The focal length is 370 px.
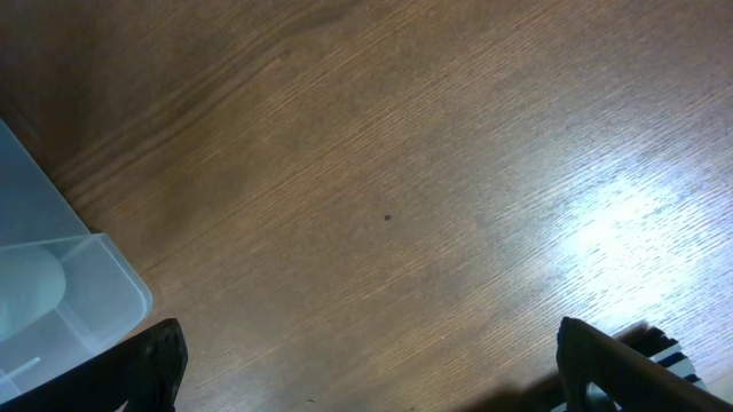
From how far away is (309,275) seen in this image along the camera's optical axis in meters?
0.287

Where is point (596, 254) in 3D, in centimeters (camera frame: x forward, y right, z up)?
(27.4, 17.3, -3.7)

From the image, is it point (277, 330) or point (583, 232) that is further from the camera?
point (277, 330)

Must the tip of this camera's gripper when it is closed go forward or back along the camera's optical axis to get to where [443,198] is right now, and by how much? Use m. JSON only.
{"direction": "forward", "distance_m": 0.179}

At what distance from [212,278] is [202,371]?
0.265 feet

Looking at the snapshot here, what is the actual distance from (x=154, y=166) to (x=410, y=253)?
20.5cm

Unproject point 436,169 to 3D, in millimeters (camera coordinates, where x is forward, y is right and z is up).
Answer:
(271, 54, 25)

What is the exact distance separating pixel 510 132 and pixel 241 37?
204mm

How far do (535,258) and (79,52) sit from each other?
0.371 metres

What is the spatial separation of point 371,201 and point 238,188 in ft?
0.330

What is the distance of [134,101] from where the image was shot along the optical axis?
275mm

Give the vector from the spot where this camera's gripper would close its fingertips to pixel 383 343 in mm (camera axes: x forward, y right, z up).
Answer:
(197, 16, -74)

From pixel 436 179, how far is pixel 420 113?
1.90 inches

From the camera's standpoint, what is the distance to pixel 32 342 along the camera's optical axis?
30.6cm

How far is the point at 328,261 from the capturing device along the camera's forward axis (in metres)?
0.284

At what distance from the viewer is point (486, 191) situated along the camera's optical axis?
10.68 inches

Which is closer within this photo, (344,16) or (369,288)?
(344,16)

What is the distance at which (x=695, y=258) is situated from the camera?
0.888 feet

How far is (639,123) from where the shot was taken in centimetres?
25.9

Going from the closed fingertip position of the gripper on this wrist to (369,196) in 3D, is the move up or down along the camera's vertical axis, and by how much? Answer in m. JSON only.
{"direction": "up", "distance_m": 0.041}

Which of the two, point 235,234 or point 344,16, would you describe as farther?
point 235,234

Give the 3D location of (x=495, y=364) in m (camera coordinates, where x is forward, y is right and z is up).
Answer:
(0.290, 0.104, -0.125)

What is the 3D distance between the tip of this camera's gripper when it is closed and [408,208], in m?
0.187

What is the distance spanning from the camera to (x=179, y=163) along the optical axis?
0.279 meters

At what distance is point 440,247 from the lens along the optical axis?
10.98 inches
